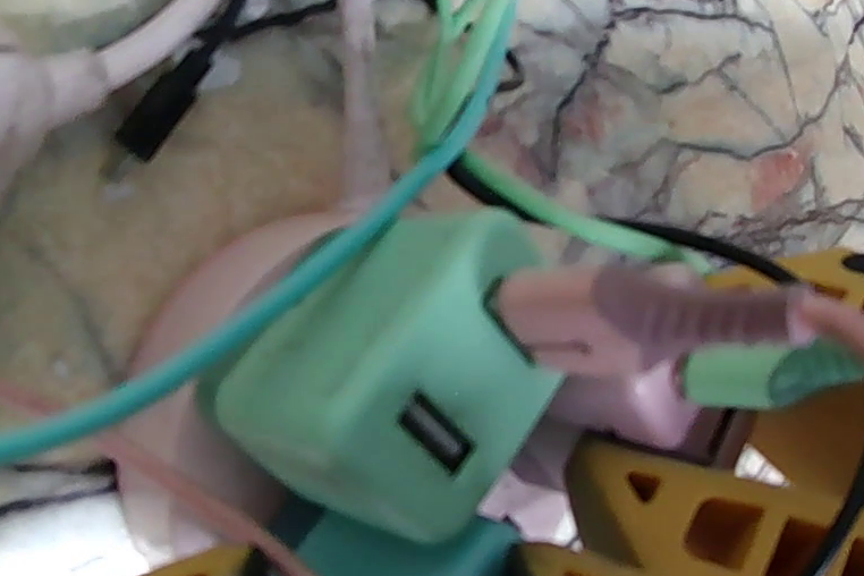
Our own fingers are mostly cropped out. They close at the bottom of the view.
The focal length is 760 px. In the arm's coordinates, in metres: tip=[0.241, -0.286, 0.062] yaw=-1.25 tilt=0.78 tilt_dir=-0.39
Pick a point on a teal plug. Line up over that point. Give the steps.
Teal plug: pixel (389, 398)
Spot straight below the gripper: (348, 551)
Offset right in the picture ≈ -0.002 m
Offset up in the picture ≈ 0.023 m
Picture right, in the arm's axes = (cos(yaw), sin(yaw)) = (cos(-1.25), sin(-1.25)) = (0.315, -0.949)
Picture up, in the arm's axes = (-sin(yaw), cos(yaw)) = (0.949, 0.315)
Move = offset right · picture right + offset up · picture up = -0.002 · (0.315, -0.949) + 0.023 · (0.949, 0.315) = (0.021, 0.009) m
Target = tip + move = (0.241, -0.286) + (0.021, 0.009) = (0.262, -0.277) m
Distance to move = √(0.021² + 0.009²) = 0.023 m
Lined up before the move (within 0.02 m)? 0.023 ≥ 0.02, so no
